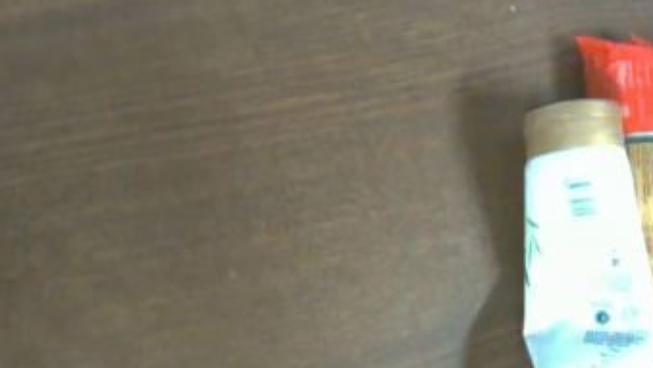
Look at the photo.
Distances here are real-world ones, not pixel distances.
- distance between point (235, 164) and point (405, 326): 13 centimeters
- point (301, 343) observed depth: 34 centimeters
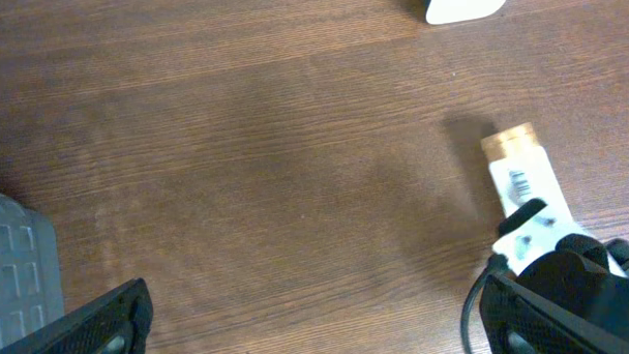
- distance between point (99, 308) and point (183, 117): 31 centimeters
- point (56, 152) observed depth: 36 centimeters
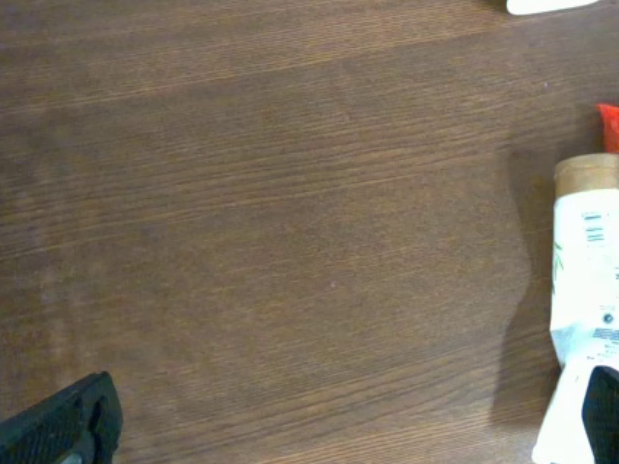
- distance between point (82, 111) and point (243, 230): 16 centimeters
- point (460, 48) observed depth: 37 centimeters
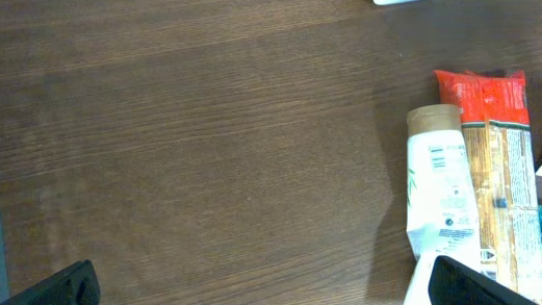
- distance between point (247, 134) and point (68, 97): 19 centimeters
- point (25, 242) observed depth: 33 centimeters
